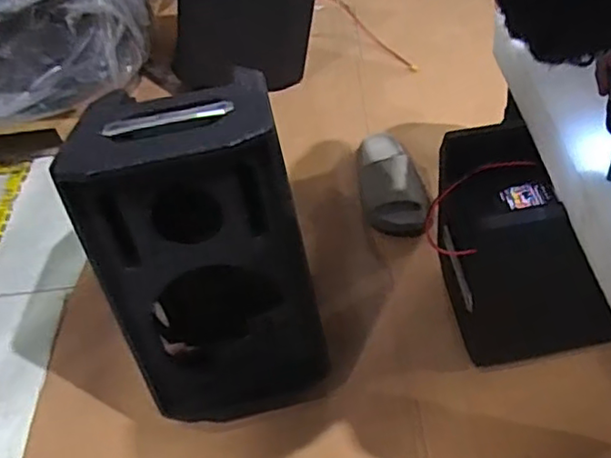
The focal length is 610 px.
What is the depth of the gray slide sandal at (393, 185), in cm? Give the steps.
Edge pixels: (383, 132), (404, 237)
Real size ≈ 20.3 cm
Size in pixels = sqrt((404 - 383)^2 + (237 - 132)^2) = 107 px
Distance = focal length * real size / size in pixels = 610 * 20.3 / 107 = 115.7 cm
